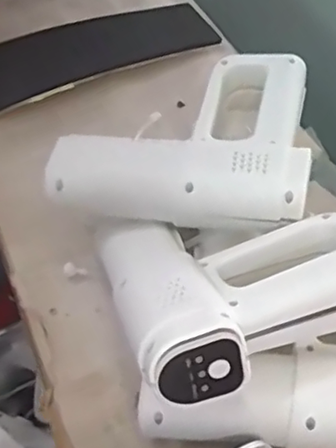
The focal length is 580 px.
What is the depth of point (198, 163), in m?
0.49
